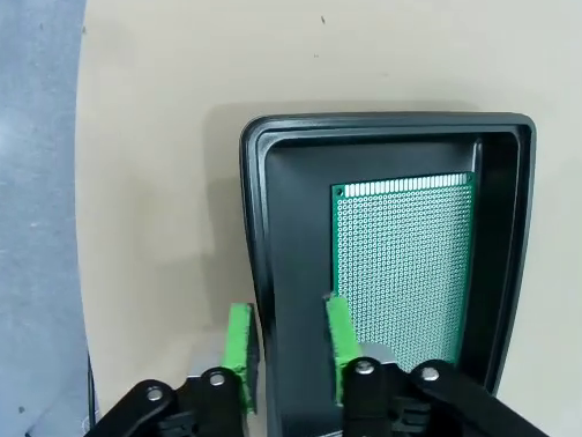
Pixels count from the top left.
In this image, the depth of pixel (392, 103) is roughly 7 inches.
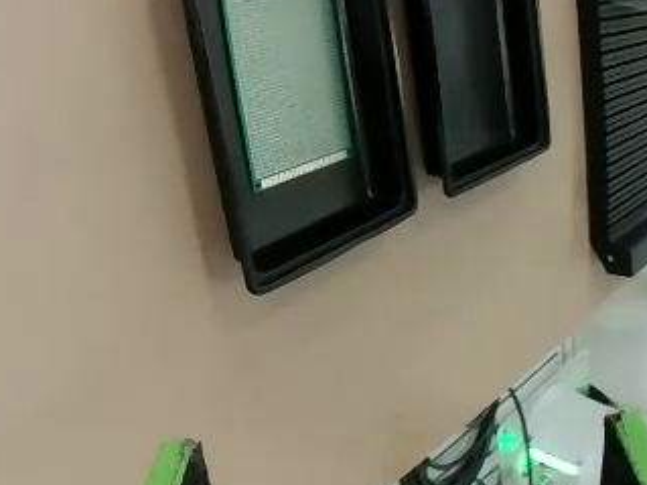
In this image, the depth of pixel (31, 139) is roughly 12 inches.
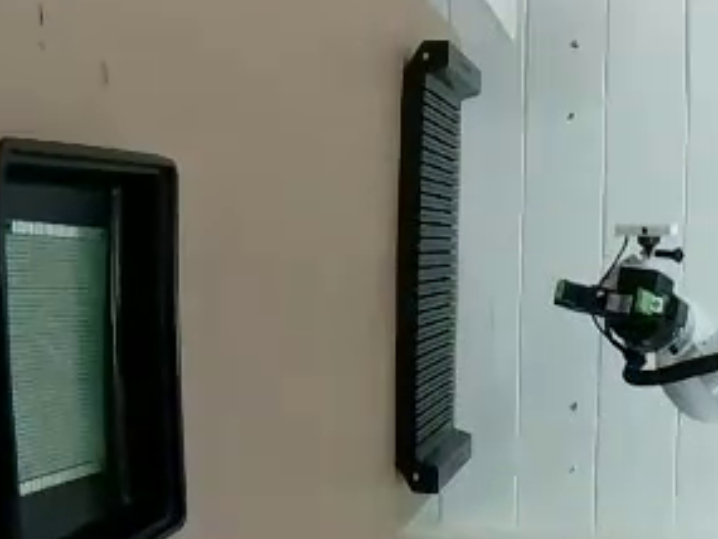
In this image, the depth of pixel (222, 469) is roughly 23 inches.
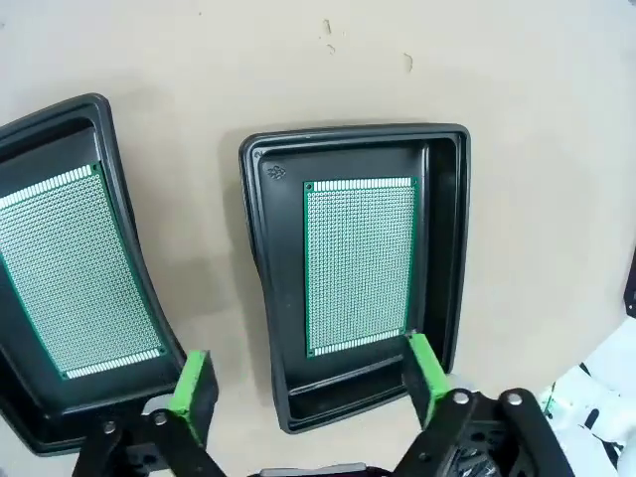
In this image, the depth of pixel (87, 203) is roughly 6 inches.
